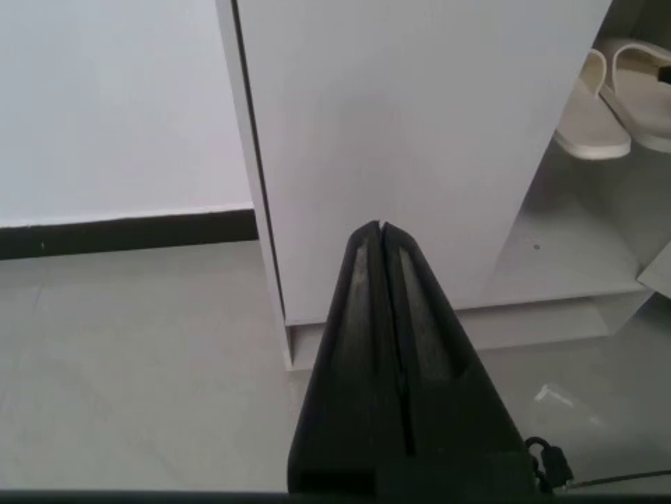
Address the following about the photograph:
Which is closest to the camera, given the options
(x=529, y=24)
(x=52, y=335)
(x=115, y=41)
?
(x=529, y=24)

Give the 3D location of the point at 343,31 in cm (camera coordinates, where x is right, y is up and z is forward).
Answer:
(0.4, 12.3, 25.6)

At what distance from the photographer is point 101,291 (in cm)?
65.0

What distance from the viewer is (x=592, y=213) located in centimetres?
58.6

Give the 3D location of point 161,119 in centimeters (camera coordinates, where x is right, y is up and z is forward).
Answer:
(-20.8, 15.8, 55.0)

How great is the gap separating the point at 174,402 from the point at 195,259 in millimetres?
208

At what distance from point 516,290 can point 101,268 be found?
0.574 metres

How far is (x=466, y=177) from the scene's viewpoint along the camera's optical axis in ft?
1.153

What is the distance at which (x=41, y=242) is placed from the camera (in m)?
0.655

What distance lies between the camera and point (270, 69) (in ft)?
0.876

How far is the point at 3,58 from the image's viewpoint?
0.483 metres

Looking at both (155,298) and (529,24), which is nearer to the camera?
(529,24)

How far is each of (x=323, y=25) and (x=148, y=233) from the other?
1.629ft

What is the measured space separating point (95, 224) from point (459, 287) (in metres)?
0.503

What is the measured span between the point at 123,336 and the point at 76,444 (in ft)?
0.456

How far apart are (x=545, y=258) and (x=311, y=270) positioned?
310 millimetres

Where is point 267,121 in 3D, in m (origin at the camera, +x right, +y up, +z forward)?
(-0.043, 0.083, 0.292)

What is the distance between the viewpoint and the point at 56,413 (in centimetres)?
56.0

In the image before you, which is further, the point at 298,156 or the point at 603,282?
the point at 603,282

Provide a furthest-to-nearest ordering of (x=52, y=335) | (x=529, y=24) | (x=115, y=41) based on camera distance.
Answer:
(x=52, y=335), (x=115, y=41), (x=529, y=24)

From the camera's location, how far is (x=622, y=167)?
0.560 metres

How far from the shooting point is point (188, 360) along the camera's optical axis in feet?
1.964

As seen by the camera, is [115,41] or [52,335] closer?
[115,41]
